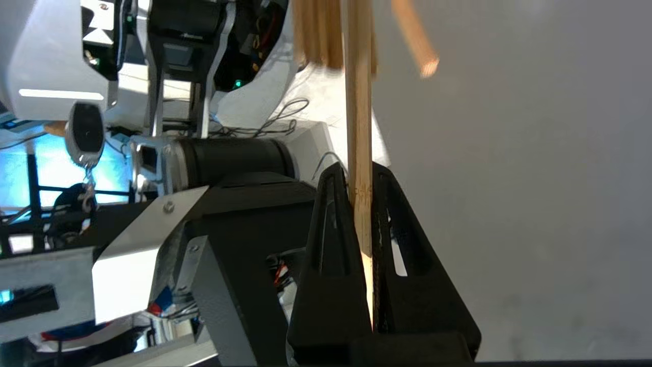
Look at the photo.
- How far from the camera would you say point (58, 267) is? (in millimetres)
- 274 millimetres
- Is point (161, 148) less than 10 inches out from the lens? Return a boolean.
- False
